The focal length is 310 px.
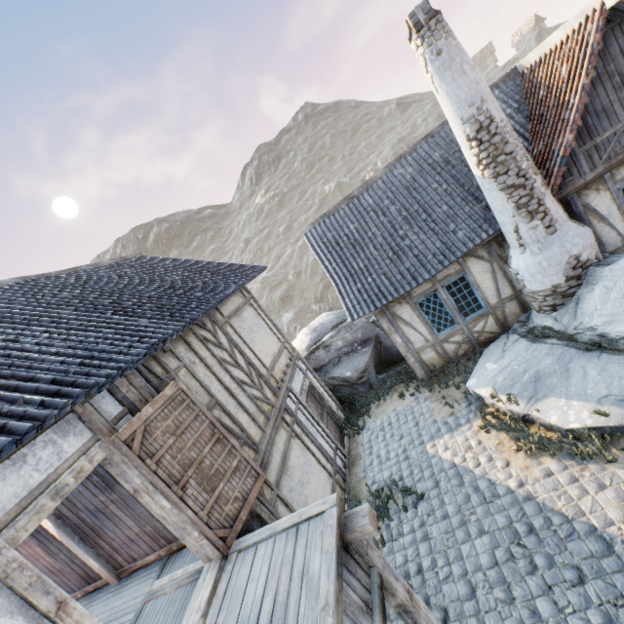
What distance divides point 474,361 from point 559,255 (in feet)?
11.2

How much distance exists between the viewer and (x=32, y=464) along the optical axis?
3131 mm

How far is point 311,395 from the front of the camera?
32.1 feet

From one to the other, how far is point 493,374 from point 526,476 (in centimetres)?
262

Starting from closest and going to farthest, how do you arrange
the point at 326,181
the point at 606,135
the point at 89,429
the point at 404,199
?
the point at 89,429 → the point at 606,135 → the point at 404,199 → the point at 326,181

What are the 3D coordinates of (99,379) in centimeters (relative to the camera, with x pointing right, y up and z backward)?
(-240, -77, -354)

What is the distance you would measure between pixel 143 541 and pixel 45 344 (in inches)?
145

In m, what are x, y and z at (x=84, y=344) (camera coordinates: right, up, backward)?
(-3.14, -0.45, -4.30)

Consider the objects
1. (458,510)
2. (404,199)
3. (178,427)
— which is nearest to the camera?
(178,427)

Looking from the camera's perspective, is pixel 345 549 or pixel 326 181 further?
pixel 326 181

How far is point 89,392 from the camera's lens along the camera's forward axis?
3.38 metres

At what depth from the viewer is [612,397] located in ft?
18.2

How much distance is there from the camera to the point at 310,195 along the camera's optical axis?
72438mm

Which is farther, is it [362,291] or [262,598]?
[362,291]

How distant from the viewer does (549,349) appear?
23.6 feet

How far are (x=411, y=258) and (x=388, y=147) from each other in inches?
2433

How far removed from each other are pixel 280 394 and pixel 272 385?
1.01 ft

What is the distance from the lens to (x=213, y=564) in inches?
164

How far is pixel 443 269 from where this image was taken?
328 inches

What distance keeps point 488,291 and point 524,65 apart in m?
6.20

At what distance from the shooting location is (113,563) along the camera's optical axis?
555 cm

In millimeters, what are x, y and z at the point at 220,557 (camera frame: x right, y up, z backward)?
(-1226, -3297, -4195)

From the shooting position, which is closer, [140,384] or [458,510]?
[140,384]
